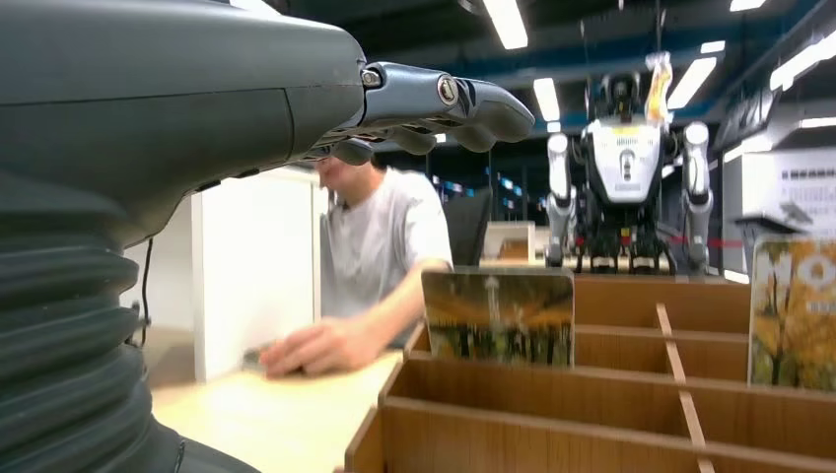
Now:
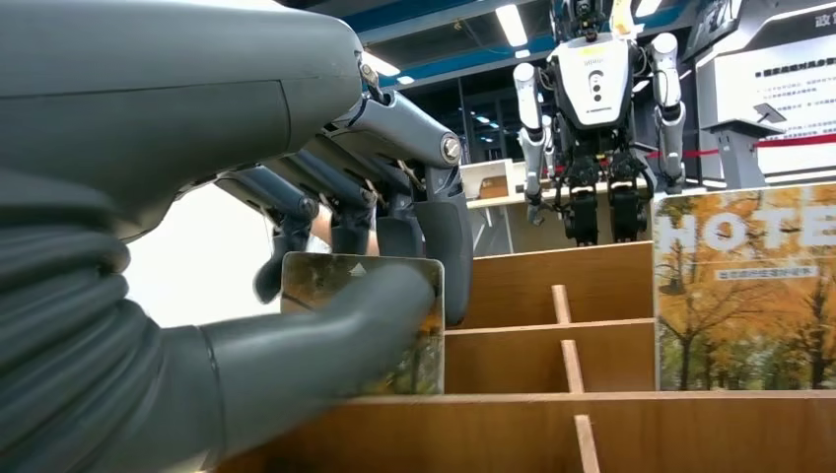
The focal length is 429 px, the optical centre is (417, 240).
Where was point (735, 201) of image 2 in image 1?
[828, 248]
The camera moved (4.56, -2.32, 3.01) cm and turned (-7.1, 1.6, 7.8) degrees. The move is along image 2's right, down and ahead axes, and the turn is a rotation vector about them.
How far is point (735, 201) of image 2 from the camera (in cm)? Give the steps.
Match in image 1: (828, 248)
Lens distortion: small
Without the rotation = (828, 248) rotated by (7.1, -1.6, -7.8) degrees = (805, 141)
Shift in x = 805 − 735 = 70 px
Pixels from centre = 805 − 417 = 388 px
Depth = (focal length × move right − pixels from centre × move ahead) / shift = (429 × 4.56 − 388 × 3.01) / 70 = (1956.24 − 1167.88) / 70 = 788.36 / 70 = 11.3 cm
